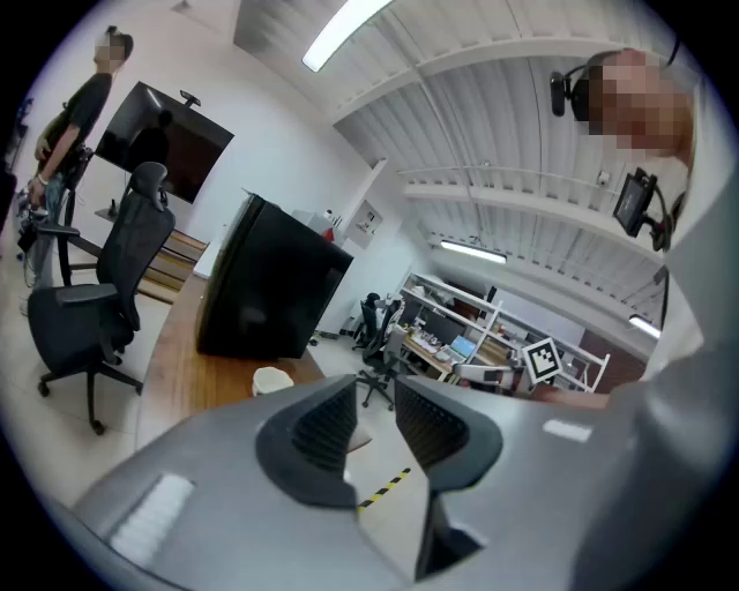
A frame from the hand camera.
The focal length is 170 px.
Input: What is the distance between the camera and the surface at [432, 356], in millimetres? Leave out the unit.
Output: 2066
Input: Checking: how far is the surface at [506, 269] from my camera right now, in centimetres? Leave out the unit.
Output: 285.3
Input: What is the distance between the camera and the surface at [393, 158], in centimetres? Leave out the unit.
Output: 206.1
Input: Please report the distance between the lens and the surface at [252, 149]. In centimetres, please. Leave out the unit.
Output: 123.8
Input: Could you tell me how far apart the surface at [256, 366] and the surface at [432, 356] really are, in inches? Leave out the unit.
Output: 79.8
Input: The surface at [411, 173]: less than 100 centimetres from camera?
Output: no
